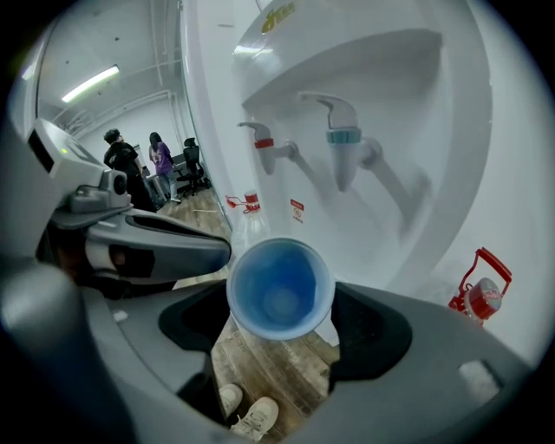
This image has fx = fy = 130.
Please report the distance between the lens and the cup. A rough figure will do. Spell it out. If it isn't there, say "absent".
Ten centimetres
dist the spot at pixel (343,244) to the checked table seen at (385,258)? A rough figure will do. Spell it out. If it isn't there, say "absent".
absent
